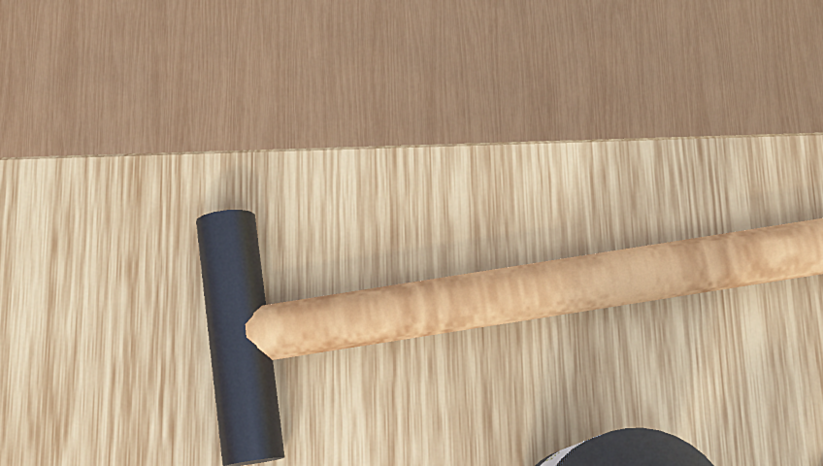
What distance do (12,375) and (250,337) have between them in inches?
4.57

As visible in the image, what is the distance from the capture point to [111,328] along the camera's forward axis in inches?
19.43

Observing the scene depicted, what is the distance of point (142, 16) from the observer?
4.809ft

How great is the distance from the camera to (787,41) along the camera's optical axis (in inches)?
56.55

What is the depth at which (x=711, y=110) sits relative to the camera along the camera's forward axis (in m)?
1.42

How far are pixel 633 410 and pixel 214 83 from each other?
1.06m

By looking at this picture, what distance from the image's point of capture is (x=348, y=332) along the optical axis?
46.7 cm

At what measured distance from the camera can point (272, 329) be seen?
46.6 cm

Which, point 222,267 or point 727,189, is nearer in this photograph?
point 222,267

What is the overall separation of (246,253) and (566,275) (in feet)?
0.46

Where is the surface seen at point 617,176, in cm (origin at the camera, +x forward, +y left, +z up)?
(50.5, -9.7, 2.7)

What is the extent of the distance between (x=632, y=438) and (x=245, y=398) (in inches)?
7.41

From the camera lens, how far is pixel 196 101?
1.44 meters

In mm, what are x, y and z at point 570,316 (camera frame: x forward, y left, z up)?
(490, -72, -38)

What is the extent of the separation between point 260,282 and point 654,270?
0.17 m

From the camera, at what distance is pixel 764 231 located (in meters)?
0.47

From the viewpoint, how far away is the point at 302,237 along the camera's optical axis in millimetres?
502

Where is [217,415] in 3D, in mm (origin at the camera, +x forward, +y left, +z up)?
(464, 83, -78)

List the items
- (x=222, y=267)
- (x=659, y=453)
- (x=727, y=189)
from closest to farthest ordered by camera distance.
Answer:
(x=659, y=453)
(x=222, y=267)
(x=727, y=189)

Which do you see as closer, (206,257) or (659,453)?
(659,453)

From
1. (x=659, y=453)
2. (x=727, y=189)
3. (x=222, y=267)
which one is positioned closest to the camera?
(x=659, y=453)

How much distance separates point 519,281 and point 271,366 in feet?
0.38

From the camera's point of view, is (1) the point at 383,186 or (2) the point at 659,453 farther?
(1) the point at 383,186
